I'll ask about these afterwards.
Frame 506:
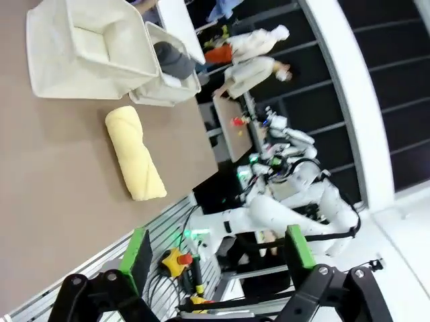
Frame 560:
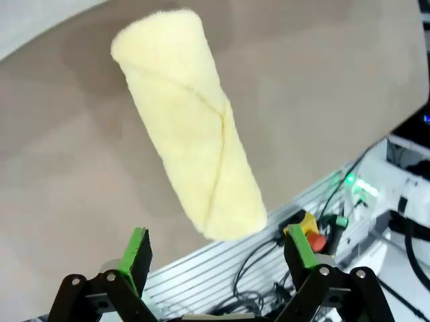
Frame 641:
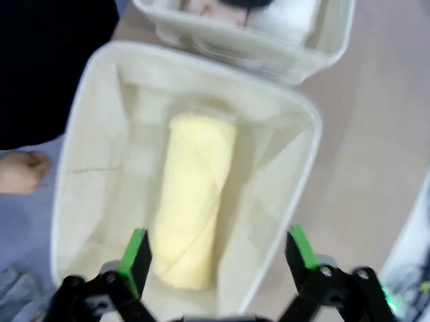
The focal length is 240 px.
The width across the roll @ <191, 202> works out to 7.0 centimetres.
